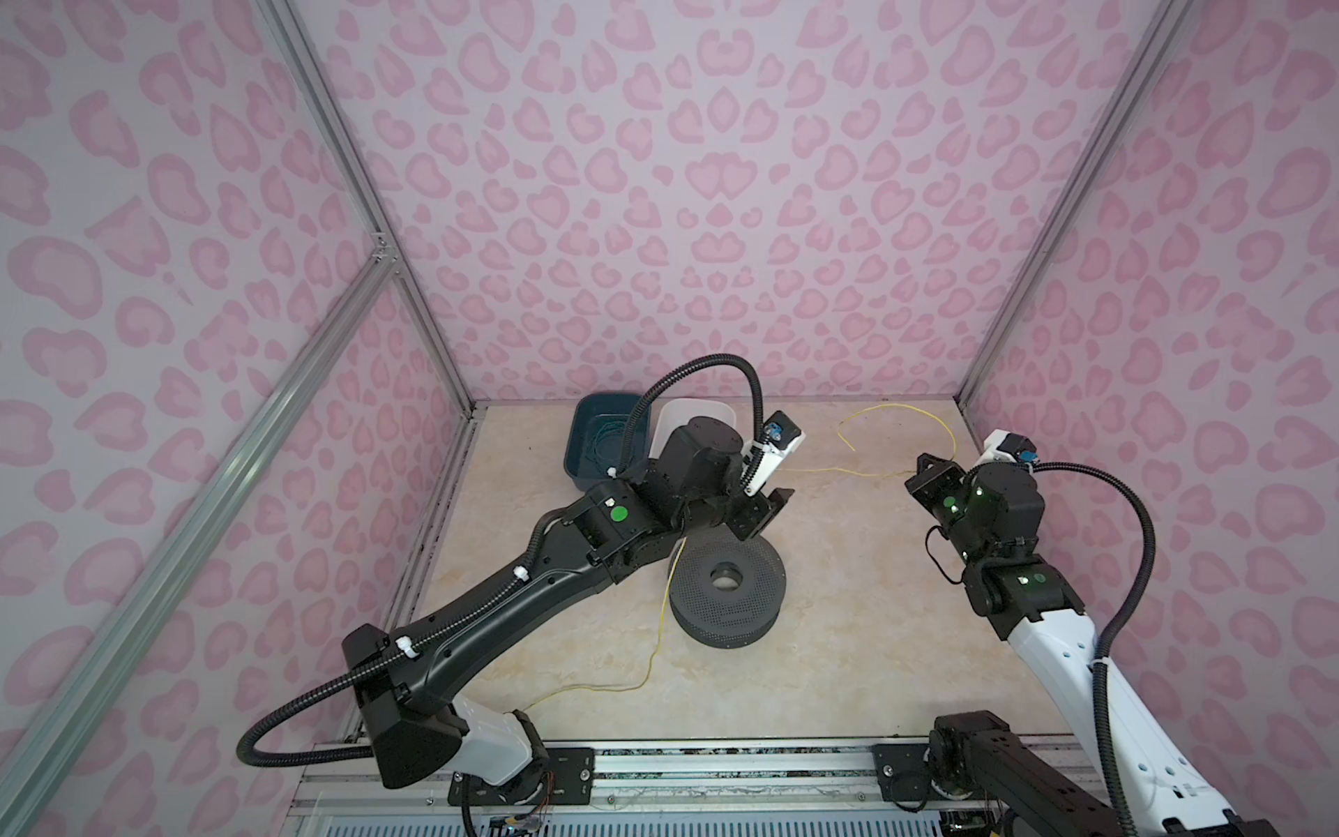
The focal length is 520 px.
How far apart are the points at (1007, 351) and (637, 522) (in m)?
1.018
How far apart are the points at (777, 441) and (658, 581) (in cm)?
49.4
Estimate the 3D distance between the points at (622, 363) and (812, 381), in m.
0.449
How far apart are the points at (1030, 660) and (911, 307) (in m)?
0.763
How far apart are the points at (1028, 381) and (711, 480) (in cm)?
88.7
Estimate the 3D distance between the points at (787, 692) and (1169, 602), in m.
0.570
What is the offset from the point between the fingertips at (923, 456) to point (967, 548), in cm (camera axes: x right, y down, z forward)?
-2.4, 10.2, -16.8
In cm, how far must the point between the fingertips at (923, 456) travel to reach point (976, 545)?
20.1
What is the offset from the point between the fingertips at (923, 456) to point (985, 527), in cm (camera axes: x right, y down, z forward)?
-1.8, 7.4, -19.2
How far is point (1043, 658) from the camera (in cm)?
49.7
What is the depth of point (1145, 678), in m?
0.795
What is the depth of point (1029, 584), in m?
0.535
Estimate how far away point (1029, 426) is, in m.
1.053
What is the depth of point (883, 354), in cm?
117.4
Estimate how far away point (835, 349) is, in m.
1.166
